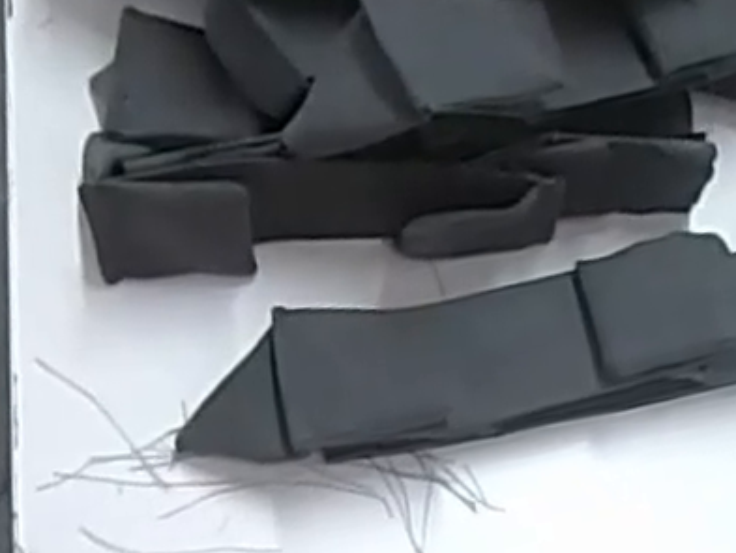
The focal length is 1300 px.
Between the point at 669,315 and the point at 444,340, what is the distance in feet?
0.229

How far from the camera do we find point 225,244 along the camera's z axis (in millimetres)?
427

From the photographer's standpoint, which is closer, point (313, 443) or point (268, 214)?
point (313, 443)

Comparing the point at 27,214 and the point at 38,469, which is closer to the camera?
the point at 38,469

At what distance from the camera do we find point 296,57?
404 mm

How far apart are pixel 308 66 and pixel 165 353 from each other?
102 mm

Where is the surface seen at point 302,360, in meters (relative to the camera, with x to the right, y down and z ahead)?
(-0.019, 0.025, 0.392)

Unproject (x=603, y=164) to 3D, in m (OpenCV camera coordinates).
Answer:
(0.075, -0.036, 0.411)

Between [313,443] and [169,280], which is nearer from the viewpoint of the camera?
[313,443]

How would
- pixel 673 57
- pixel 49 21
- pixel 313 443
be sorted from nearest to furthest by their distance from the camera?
pixel 313 443 → pixel 673 57 → pixel 49 21

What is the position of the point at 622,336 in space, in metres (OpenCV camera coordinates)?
(0.078, 0.018, 0.392)

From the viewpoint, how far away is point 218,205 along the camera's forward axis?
41.2cm

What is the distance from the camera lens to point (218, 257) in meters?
0.431

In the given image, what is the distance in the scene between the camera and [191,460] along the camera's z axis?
403 mm

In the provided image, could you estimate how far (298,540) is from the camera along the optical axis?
0.390 m

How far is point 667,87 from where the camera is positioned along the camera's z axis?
429 mm

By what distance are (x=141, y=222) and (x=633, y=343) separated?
158mm

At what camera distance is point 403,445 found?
1.296 feet

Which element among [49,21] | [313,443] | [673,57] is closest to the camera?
[313,443]

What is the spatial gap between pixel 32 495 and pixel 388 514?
0.351 ft

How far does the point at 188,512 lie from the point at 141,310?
7.3 cm

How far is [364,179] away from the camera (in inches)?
16.12

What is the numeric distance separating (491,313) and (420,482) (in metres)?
0.057
